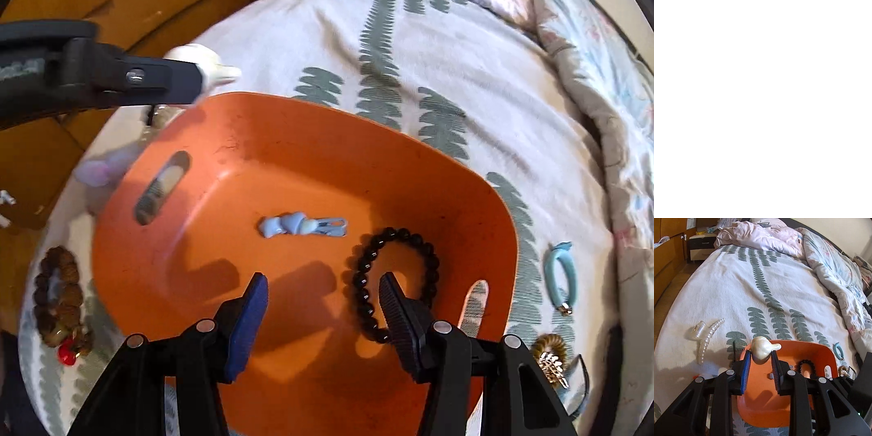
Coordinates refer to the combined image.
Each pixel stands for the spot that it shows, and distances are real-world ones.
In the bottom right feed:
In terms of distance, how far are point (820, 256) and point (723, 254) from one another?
809mm

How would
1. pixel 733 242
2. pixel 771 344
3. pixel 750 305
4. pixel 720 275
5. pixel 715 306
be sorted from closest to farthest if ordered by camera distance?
pixel 771 344, pixel 715 306, pixel 750 305, pixel 720 275, pixel 733 242

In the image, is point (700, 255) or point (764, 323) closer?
point (764, 323)

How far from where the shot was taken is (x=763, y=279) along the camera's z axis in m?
0.384

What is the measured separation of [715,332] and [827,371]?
0.304m

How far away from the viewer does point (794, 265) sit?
0.566 meters

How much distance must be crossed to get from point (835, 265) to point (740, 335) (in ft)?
4.113

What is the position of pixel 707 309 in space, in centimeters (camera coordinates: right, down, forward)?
(-14.1, -4.6, 23.6)

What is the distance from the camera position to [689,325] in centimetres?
20.1

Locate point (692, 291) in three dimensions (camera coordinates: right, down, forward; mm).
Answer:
(-224, -115, 262)

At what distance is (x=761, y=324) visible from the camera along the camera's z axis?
27.2 centimetres

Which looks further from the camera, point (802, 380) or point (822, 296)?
point (822, 296)

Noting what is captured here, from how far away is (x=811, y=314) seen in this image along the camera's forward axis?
0.329 m

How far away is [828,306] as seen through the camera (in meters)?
0.409

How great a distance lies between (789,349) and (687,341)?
8.81 inches

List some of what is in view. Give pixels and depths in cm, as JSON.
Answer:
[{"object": "leaf-patterned white bedspread", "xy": [741, 285], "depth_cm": 32.2}, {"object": "rumpled pastel duvet", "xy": [834, 268], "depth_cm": 79.2}]

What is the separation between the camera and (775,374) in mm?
86

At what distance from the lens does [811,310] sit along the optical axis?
0.345m
